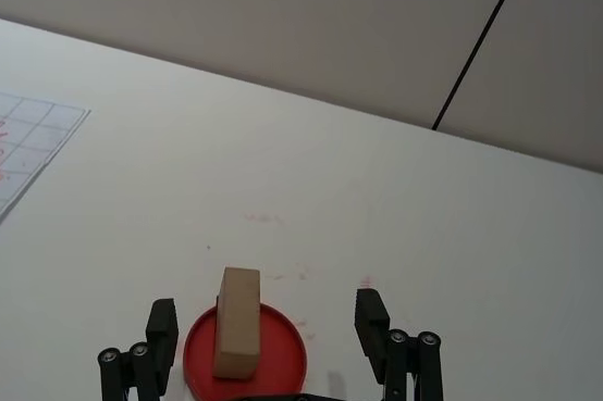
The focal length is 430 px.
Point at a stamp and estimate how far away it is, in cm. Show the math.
Location: (236, 321)
Edge pixels: (235, 378), (242, 268)
Apparent span = sqrt((242 - 235)^2 + (378 - 268)^2) = 110 px
Physical span ≈ 5.5 cm
Depth = focal length * physical span / apparent span = 430 * 5.5 / 110 = 21.5 cm
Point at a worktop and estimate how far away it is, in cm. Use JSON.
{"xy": [126, 164], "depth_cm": 31.8}
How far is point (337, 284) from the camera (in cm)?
28.3
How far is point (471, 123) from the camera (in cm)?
46.3
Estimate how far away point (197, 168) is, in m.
0.327
